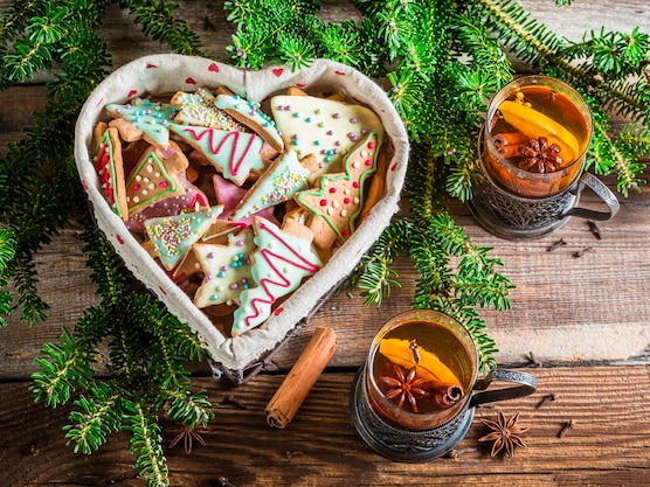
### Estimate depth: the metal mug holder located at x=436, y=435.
905 millimetres

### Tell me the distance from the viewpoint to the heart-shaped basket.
933 millimetres

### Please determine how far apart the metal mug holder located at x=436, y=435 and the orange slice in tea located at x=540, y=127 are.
224 millimetres

